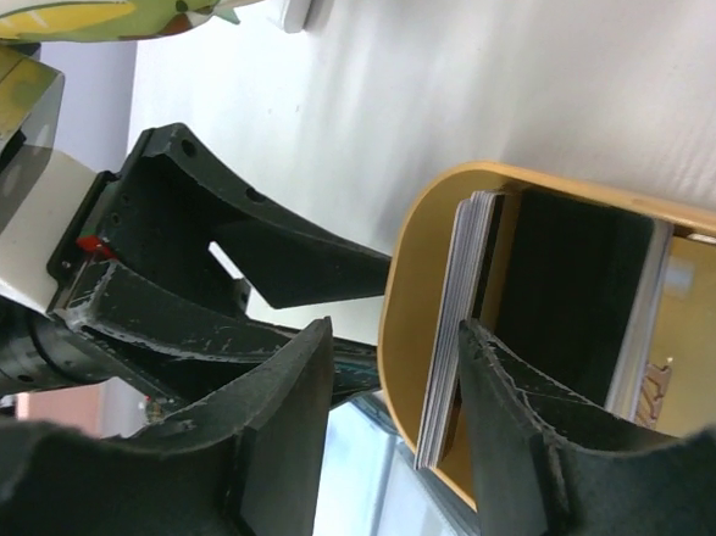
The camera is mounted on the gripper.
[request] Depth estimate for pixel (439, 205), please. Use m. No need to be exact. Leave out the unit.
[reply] 0.18
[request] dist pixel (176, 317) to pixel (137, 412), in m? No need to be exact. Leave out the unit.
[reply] 0.63
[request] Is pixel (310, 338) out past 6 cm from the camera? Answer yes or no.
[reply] Yes
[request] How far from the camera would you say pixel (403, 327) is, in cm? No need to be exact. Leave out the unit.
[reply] 19
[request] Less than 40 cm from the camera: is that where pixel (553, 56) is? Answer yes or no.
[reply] Yes
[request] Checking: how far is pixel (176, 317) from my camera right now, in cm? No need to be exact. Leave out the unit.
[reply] 17
